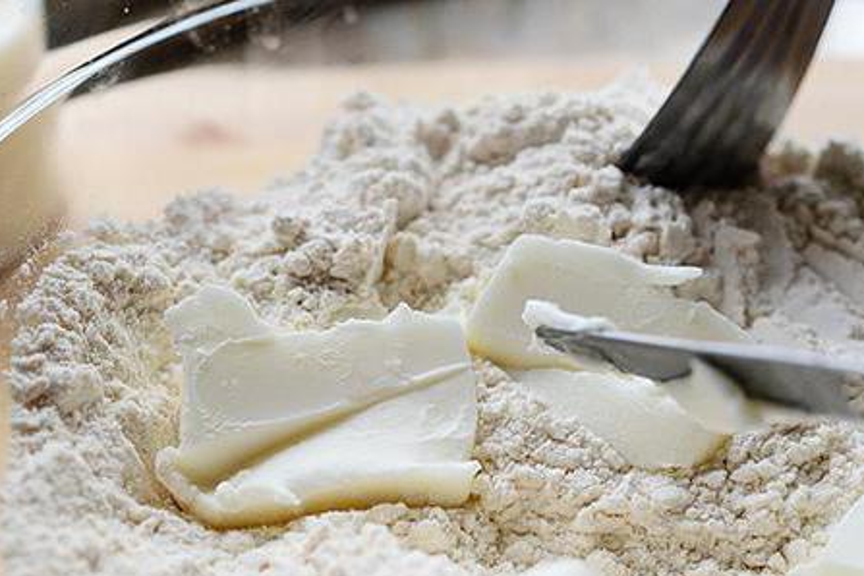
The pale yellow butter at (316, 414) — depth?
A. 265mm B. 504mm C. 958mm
A. 265mm

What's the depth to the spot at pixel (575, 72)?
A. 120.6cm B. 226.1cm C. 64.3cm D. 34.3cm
D. 34.3cm

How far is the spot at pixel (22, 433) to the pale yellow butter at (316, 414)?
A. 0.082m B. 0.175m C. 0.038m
C. 0.038m

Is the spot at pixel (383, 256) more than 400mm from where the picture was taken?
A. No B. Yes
A. No

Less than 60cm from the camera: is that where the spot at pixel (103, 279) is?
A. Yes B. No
A. Yes

